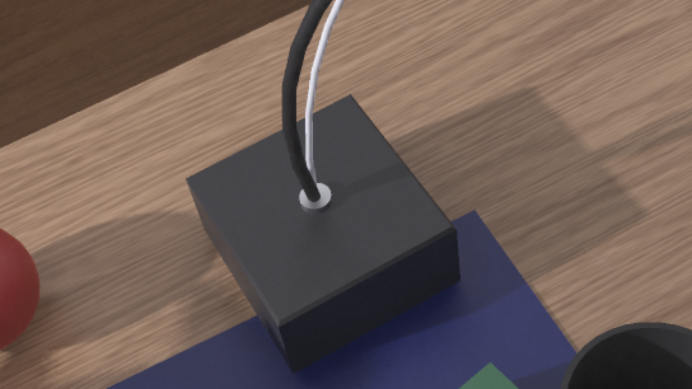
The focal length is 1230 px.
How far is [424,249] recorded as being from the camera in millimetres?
660

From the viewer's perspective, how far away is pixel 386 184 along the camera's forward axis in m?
0.68

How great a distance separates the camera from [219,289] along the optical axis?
724 mm

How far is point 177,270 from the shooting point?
0.73 meters

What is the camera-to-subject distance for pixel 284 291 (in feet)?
2.13

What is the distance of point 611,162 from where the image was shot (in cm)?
74.5

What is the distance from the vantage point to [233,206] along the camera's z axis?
0.69m
